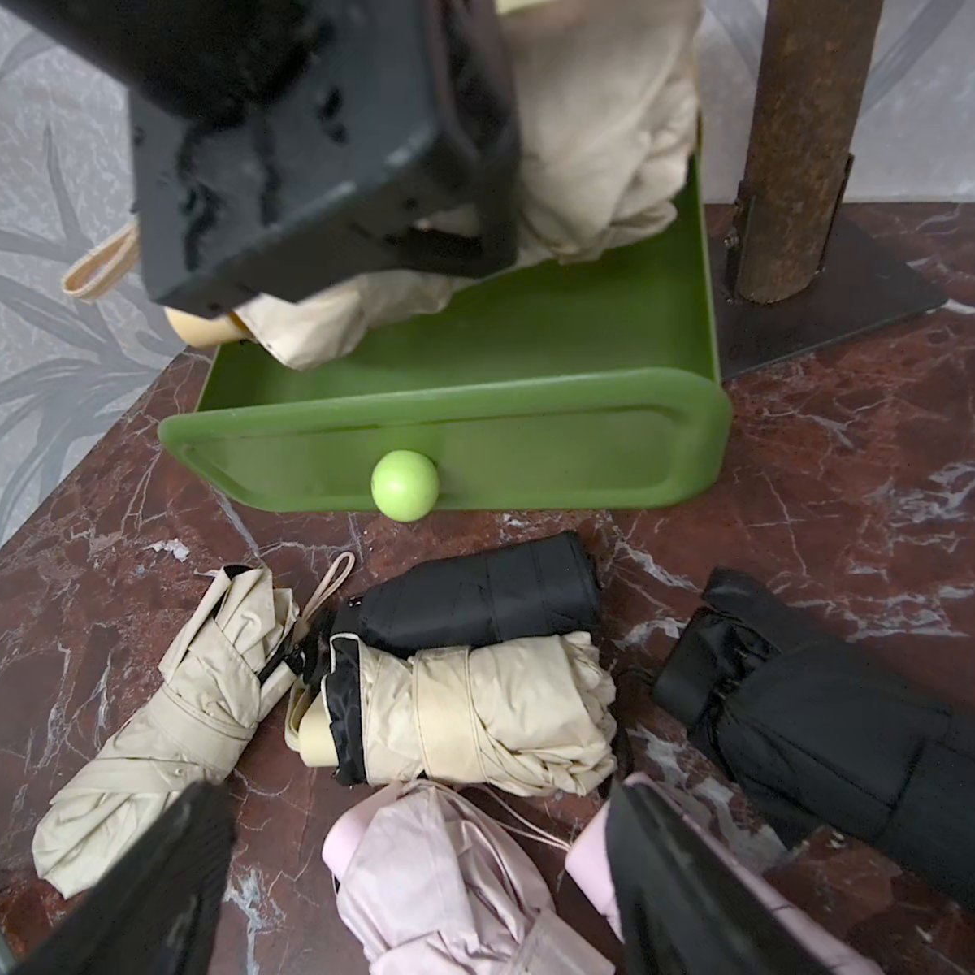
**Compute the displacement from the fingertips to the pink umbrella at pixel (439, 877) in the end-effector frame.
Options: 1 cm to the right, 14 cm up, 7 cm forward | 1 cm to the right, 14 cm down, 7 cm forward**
1 cm to the right, 14 cm down, 7 cm forward

